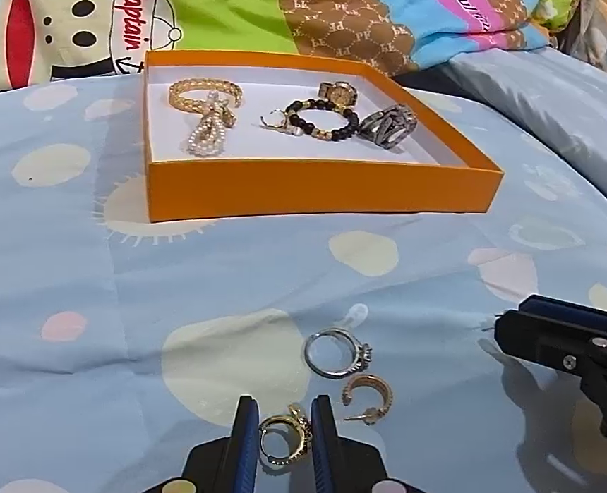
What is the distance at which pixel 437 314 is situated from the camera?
183 mm

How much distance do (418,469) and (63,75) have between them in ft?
1.452

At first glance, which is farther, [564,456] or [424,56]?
[424,56]

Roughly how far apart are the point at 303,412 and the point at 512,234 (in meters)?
0.185

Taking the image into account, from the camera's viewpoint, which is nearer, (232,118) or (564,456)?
(564,456)

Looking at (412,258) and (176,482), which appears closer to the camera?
(176,482)

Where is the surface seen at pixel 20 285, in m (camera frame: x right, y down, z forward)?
(-0.119, 0.013, 0.155)

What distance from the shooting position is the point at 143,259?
179 mm

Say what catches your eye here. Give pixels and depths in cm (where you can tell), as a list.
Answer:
- dark-studded gold ring (284, 439)
- orange box (326, 187): 21.5 cm
- silver stone-set ring (334, 352)
- dark beaded bracelet (319, 120)
- gold bangle (204, 93)

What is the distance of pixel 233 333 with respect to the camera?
0.516 ft

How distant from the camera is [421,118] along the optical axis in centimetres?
32.2

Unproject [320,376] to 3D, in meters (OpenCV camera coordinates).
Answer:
(0.006, 0.046, 0.150)

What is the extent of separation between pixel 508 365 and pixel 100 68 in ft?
1.389

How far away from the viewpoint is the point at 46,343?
13.7cm

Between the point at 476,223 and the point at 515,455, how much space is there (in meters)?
0.151

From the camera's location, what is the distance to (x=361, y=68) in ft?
1.277

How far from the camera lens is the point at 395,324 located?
0.174 meters

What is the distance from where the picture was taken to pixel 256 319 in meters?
0.164
